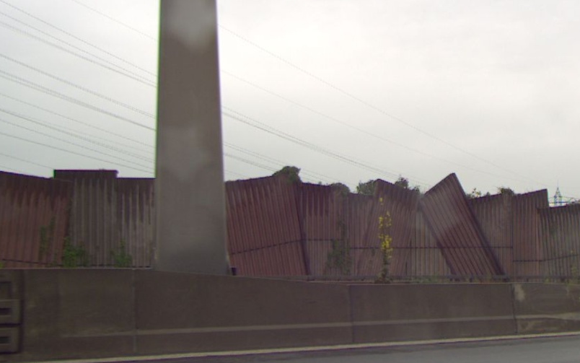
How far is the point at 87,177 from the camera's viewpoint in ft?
102

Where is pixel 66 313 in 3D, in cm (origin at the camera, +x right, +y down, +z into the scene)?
(-300, 173, 981)

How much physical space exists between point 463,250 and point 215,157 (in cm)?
2865

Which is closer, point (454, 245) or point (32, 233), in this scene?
point (32, 233)

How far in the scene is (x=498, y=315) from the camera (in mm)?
12883

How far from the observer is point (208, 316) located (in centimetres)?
1069

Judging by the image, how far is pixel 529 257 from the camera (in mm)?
40641

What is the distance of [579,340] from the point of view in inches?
434

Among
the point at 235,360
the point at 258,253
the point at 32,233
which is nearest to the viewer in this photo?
the point at 235,360

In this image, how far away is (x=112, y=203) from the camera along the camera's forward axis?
31.5m

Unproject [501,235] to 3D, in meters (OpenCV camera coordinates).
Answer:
(12.21, 2.97, 39.96)

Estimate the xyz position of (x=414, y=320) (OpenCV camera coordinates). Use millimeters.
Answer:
(2166, 2315, 12072)

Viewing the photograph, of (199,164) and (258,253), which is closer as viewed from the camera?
(199,164)

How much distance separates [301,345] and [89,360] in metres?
2.97

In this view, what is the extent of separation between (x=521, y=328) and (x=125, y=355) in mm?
6991

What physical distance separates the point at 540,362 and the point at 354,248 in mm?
27043

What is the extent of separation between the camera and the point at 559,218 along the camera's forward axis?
41.6 m

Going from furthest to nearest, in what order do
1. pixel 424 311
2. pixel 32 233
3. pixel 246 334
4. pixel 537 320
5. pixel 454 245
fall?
1. pixel 454 245
2. pixel 32 233
3. pixel 537 320
4. pixel 424 311
5. pixel 246 334

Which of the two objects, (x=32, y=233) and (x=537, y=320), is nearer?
(x=537, y=320)

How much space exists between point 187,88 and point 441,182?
27927mm

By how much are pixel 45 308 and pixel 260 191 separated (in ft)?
80.1

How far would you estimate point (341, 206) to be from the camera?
35905mm

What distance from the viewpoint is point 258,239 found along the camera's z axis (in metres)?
33.8
